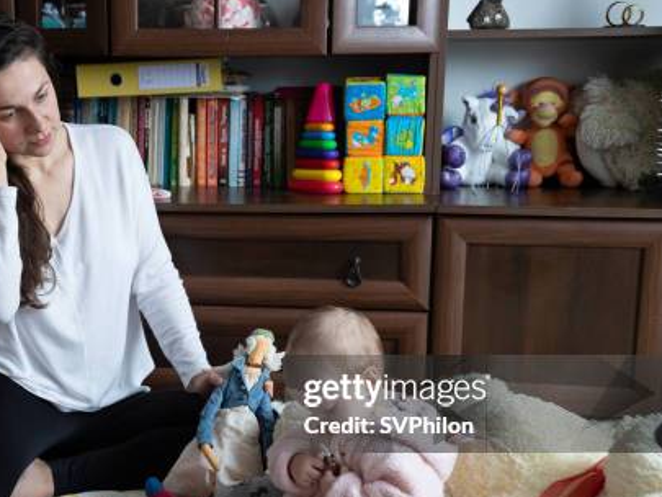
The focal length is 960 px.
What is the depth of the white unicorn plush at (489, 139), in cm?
220.9
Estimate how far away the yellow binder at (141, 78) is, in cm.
212.3
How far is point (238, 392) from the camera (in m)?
1.48
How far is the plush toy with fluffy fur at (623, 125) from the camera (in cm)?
212.1
